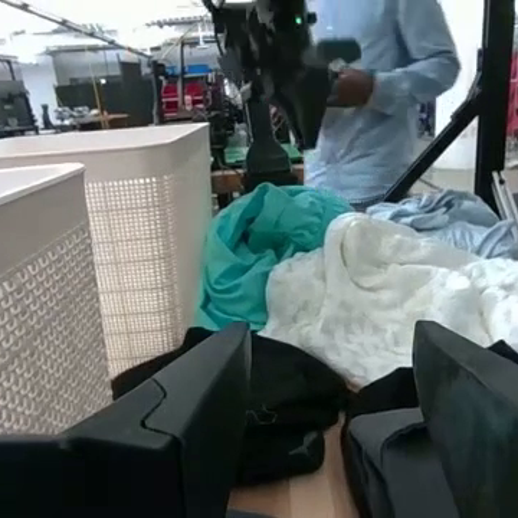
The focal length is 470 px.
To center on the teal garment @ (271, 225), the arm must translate left.
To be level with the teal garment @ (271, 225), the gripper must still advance 43 cm.
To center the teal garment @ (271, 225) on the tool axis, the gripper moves 4 cm left and 9 cm down.
